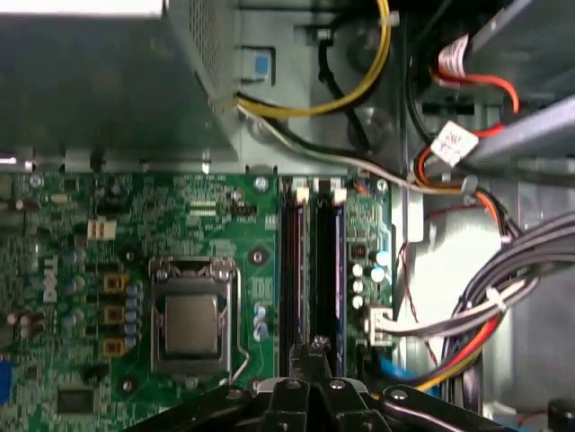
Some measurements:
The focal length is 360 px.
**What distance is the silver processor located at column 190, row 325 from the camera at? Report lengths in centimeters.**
20 cm.

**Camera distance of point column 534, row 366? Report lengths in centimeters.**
23 cm.

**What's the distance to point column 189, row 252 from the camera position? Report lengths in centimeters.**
21 cm.

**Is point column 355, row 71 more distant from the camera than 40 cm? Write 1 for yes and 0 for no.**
0

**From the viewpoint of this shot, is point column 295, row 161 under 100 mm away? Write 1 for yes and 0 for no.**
0

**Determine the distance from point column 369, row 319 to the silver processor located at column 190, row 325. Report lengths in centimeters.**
10 cm.

